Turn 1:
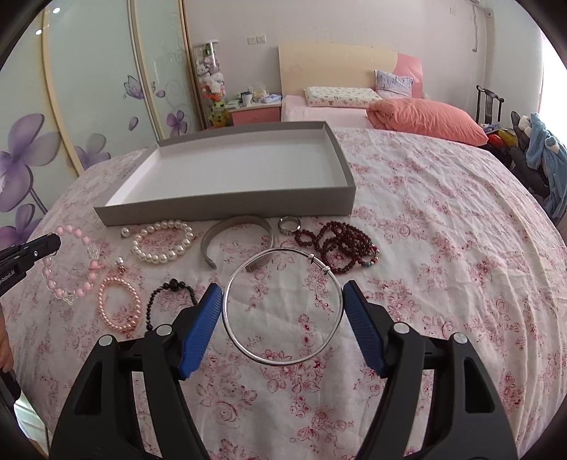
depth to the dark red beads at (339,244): 184 millimetres
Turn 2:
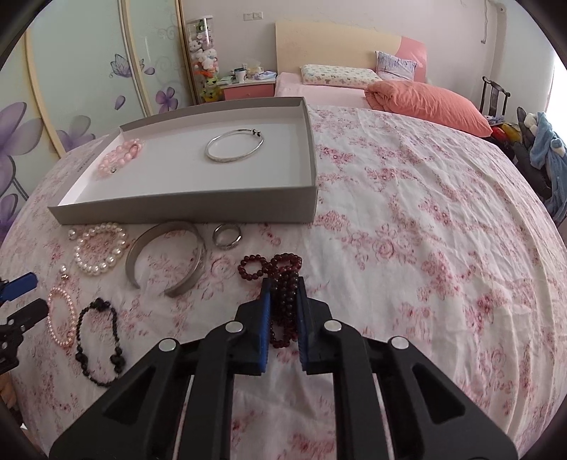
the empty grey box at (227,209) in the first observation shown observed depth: 210 millimetres
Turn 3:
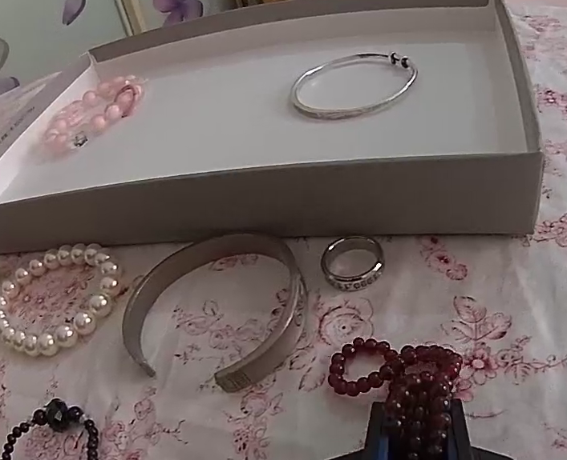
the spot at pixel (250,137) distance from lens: 252 millimetres
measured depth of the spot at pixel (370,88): 258 millimetres
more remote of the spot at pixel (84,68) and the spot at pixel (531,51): The spot at pixel (84,68)
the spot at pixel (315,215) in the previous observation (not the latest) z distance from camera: 168 millimetres
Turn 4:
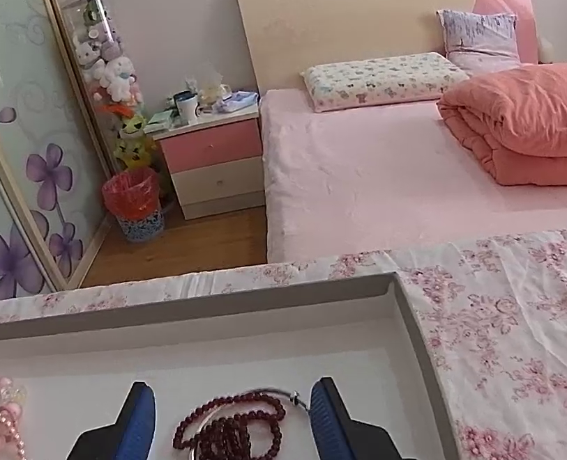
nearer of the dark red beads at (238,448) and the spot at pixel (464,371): The dark red beads at (238,448)
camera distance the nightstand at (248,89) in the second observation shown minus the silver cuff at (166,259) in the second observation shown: 1409 millimetres
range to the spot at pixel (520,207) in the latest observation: 905 millimetres
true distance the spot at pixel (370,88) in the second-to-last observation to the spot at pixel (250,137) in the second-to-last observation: 69 millimetres
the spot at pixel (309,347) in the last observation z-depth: 242 millimetres
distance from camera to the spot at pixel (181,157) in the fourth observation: 1851 millimetres
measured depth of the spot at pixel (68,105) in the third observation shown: 358 millimetres
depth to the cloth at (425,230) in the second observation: 153 millimetres
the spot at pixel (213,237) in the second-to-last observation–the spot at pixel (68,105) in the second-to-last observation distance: 247 millimetres
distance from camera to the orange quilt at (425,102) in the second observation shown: 768 millimetres
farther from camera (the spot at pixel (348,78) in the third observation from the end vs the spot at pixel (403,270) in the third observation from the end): The spot at pixel (348,78) in the third observation from the end
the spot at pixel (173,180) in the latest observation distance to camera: 1911 millimetres
